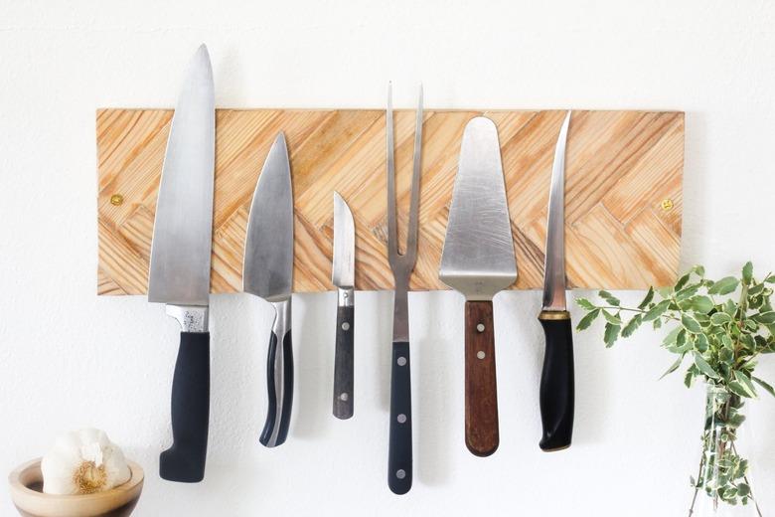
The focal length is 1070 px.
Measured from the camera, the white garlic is 766 mm away.
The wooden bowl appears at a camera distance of 750 mm.
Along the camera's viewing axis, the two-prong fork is 828 mm out.
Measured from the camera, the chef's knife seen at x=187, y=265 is 820 mm away.
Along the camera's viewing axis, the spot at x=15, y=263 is 841 mm out.
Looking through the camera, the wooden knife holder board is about 839 mm away.
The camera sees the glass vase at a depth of 801 mm.
